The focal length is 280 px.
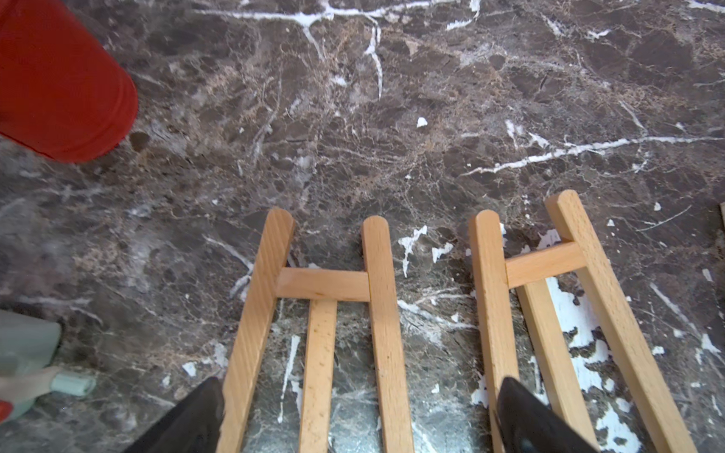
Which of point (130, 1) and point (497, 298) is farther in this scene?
point (130, 1)

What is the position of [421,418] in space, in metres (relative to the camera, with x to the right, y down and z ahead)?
(0.044, 0.134, 0.211)

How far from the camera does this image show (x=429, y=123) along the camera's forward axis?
261mm

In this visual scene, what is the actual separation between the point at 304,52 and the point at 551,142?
24.3 centimetres

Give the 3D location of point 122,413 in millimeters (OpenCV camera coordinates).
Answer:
(-164, 120, 192)

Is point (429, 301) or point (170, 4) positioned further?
point (170, 4)

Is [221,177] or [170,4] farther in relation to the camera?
[170,4]

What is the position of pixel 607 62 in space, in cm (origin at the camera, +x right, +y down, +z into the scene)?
(25.1, -15.7, 29.6)

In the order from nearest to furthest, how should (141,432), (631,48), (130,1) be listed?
1. (141,432)
2. (130,1)
3. (631,48)

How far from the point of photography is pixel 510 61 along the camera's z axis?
284mm

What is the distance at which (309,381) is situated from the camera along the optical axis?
19.4 centimetres

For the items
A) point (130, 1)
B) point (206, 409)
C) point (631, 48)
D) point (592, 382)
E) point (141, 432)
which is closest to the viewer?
point (206, 409)

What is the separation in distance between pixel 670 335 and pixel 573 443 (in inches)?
10.99

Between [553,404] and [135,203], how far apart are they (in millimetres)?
352

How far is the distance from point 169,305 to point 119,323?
3.5 cm

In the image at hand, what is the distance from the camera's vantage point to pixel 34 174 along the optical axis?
217mm

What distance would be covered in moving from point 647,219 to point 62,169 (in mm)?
500

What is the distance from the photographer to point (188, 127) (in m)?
0.24

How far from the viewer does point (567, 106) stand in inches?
11.03

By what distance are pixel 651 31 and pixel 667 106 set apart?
0.08 metres

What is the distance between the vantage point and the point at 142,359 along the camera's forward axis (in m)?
0.20

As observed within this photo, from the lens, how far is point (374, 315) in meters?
0.19

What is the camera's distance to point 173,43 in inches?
9.91
